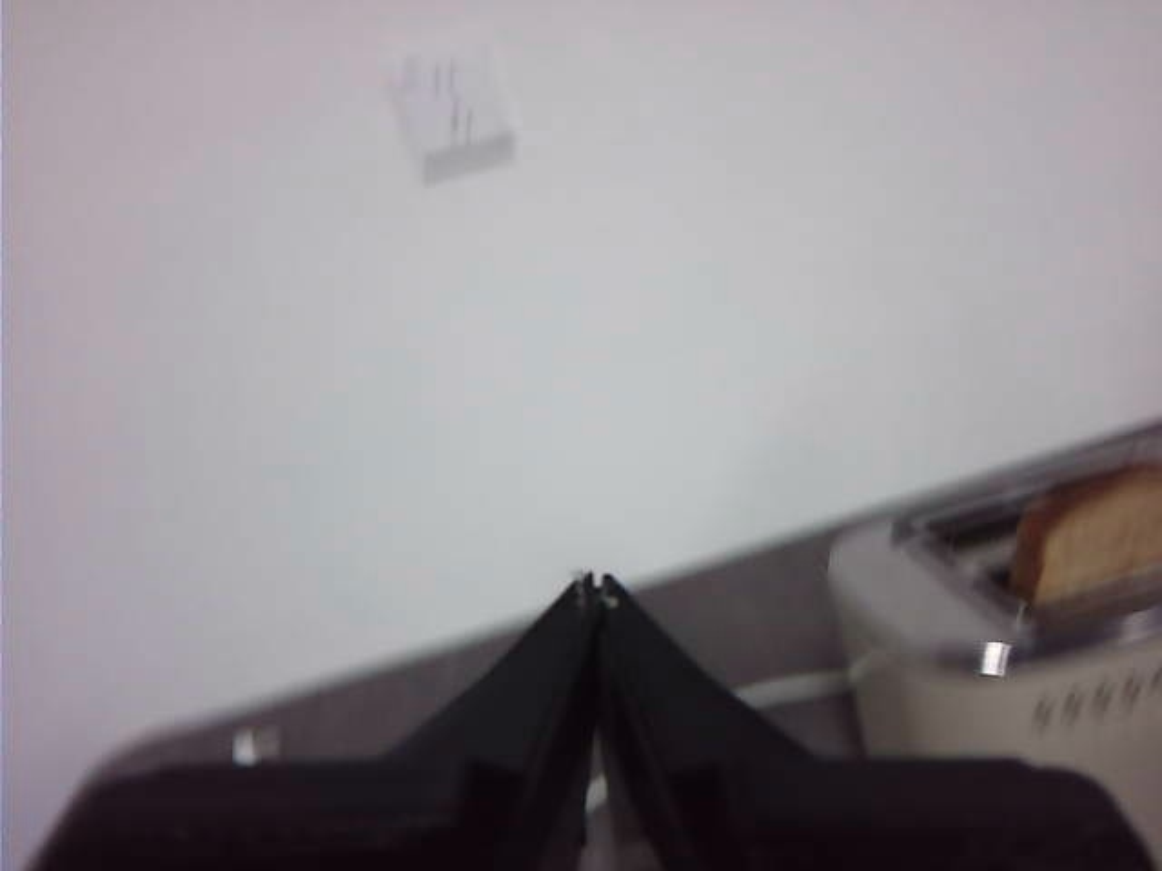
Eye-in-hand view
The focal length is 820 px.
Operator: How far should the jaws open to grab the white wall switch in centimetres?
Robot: ~8.9 centimeters.
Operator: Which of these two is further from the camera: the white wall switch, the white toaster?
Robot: The white wall switch.
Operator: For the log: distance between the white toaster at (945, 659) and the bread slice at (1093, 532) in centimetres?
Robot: ~9.4 centimeters.
